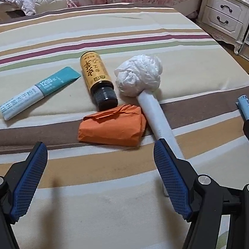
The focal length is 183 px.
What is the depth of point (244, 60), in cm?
135.2
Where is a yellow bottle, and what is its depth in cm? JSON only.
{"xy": [96, 79], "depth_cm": 16.7}
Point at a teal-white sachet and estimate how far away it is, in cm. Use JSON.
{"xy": [38, 94], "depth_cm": 17.2}
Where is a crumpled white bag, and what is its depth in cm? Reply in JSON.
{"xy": [139, 75], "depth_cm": 15.9}
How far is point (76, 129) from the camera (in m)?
0.16
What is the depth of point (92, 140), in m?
0.15
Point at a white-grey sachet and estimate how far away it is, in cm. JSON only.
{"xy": [158, 119], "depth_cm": 14.3}
